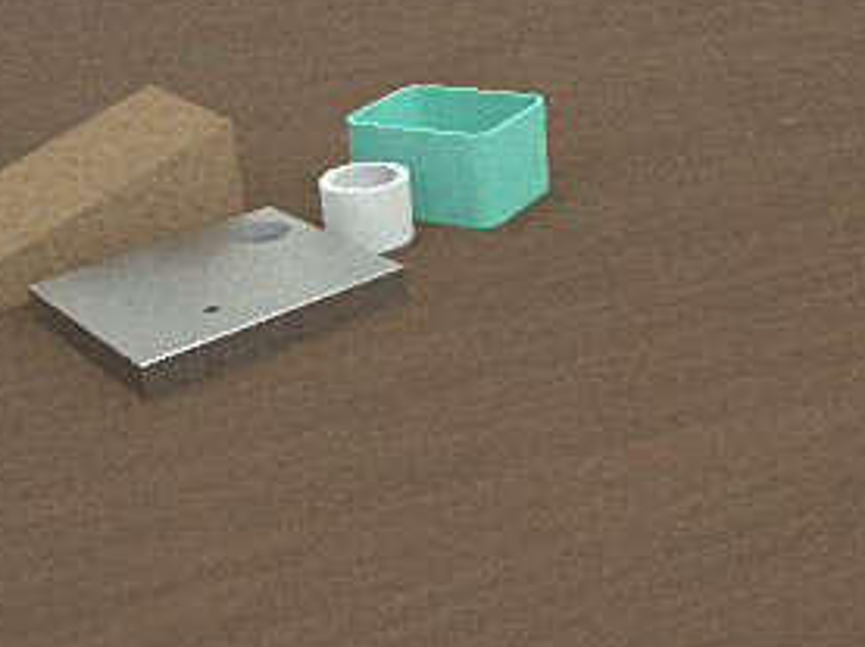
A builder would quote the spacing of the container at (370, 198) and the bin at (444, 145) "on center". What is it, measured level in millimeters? 52
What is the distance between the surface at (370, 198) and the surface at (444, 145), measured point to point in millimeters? 40
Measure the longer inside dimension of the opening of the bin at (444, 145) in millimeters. 66
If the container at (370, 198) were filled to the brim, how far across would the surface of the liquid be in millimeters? 27
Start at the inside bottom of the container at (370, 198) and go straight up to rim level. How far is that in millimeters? 23
